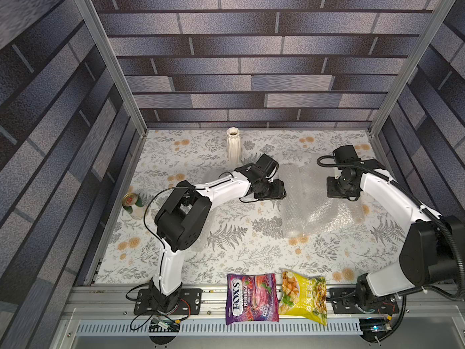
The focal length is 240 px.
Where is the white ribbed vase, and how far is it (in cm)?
(233, 134), 98.0 cm
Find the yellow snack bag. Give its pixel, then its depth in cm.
(301, 295), 73.3 cm
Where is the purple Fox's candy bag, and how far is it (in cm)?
(248, 297), 73.8 cm
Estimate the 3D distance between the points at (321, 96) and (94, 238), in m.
1.106
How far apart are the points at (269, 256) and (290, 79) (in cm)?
72.6
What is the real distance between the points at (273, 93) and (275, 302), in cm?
82.2
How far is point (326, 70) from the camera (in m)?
1.032
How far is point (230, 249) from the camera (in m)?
0.863
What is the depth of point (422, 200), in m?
0.926
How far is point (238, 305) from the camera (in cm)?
72.7
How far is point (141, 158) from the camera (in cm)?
112.7
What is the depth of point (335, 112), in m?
1.211
